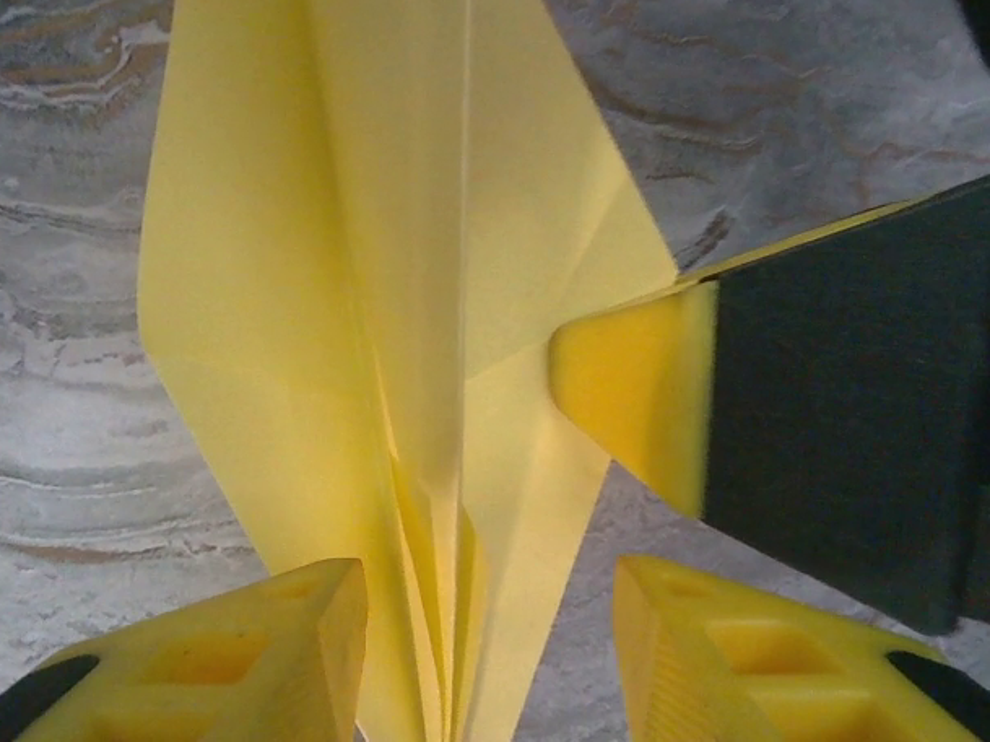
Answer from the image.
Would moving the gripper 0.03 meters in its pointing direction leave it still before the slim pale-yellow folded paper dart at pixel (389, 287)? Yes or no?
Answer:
Yes.
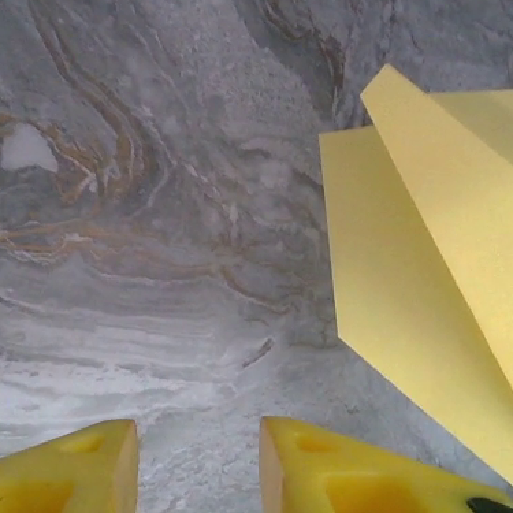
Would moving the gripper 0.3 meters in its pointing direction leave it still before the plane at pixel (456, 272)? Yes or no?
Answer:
No.
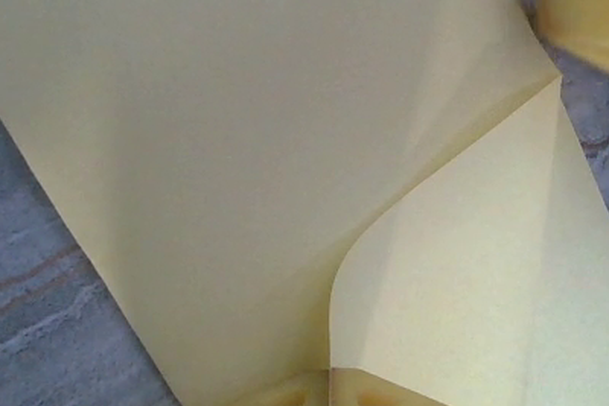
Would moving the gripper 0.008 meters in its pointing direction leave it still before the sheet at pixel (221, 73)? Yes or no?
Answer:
Yes.
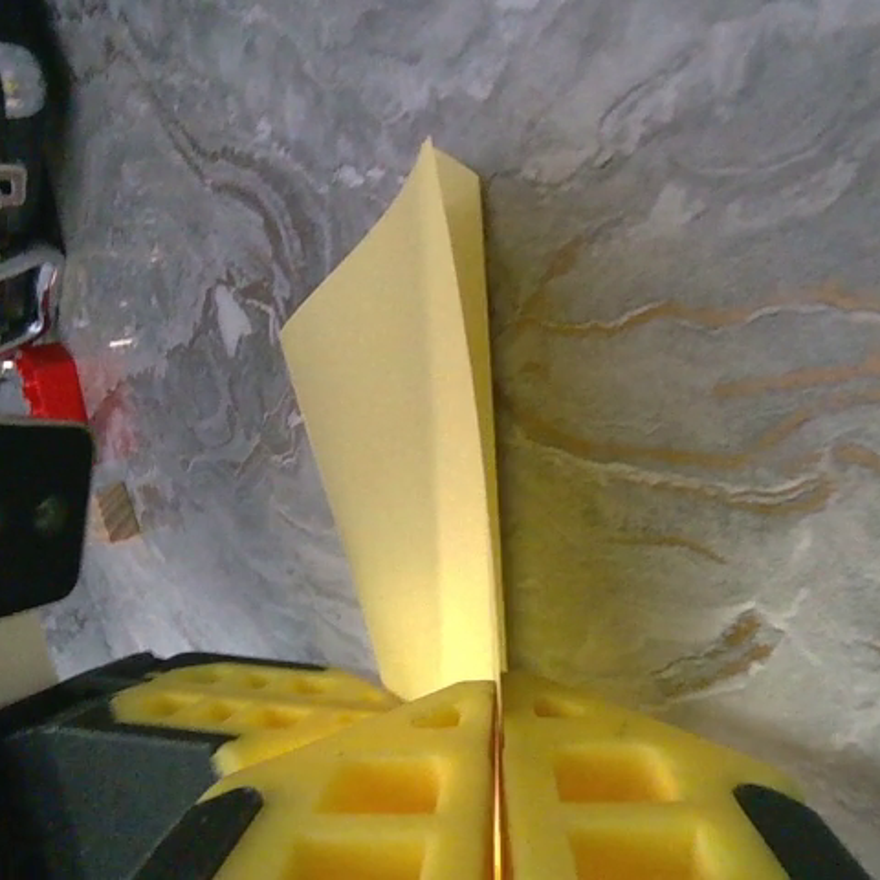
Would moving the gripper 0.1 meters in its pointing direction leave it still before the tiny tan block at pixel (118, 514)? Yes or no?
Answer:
Yes.
